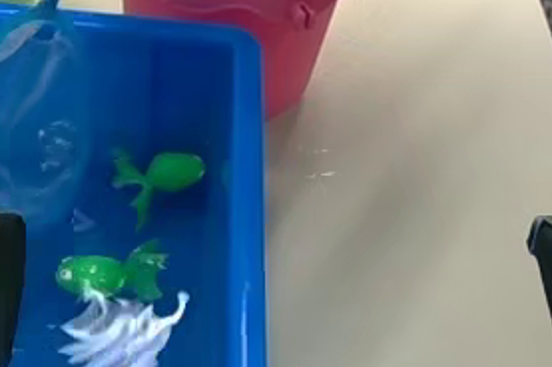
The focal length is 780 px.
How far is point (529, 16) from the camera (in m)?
0.48
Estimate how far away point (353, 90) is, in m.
0.41
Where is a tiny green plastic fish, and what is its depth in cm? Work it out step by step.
Position in the image: (86, 276)
Edges: (56, 271), (156, 271)
Apparent size = 156 - 56 = 100 px
Real size ≈ 3.4 cm
Distance = focal length · real size / apparent size = 780 · 3.4 / 100 = 26.5 cm
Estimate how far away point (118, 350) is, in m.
0.26
